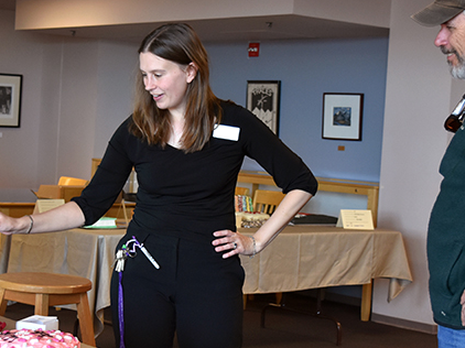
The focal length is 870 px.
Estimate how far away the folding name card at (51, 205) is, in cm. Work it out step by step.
Edge pixels: (35, 205), (65, 203)
True size ≈ 17.2 cm
Size in pixels = √((65 - 35)² + (205 - 203)²) = 30 px
Distance from the camera = focal length · true size / size in pixels = 870 · 17.2 / 30 = 498.8 cm
